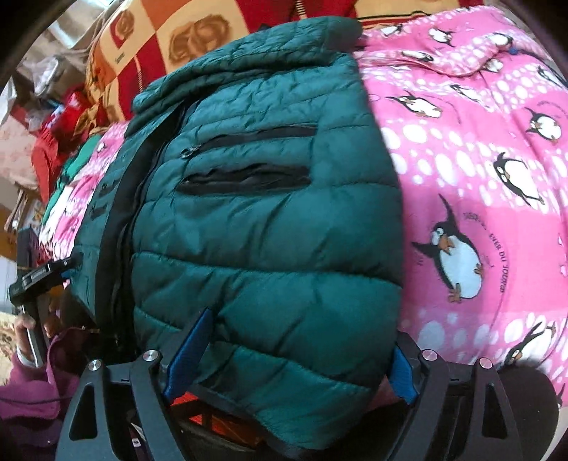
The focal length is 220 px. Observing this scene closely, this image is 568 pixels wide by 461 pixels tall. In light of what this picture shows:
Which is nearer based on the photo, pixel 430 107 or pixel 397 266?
pixel 397 266

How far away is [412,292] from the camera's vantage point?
103 mm

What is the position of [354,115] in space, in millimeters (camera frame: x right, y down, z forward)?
(45, -90, 119)

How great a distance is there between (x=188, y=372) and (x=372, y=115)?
0.176 meters

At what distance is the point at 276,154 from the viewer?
5.17 inches

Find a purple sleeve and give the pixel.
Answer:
(31, 382)

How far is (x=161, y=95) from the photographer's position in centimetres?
25.3

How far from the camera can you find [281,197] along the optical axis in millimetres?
112

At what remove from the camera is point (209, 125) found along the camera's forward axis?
17.6 cm

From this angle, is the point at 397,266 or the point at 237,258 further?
the point at 237,258

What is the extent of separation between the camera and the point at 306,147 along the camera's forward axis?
0.411 feet

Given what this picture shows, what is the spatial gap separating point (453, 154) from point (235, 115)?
185mm

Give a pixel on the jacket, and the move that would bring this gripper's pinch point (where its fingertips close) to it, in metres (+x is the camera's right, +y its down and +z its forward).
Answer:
(269, 220), offset (-0.009, -0.052, -0.020)

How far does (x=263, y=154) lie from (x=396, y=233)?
0.316ft

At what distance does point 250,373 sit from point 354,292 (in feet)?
0.208

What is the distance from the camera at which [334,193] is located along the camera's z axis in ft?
0.339

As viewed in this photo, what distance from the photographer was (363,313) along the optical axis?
0.081 meters

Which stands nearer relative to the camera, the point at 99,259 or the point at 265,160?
the point at 265,160

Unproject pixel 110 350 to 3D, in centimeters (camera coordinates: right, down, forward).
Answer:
(-21.5, 12.2, 18.3)
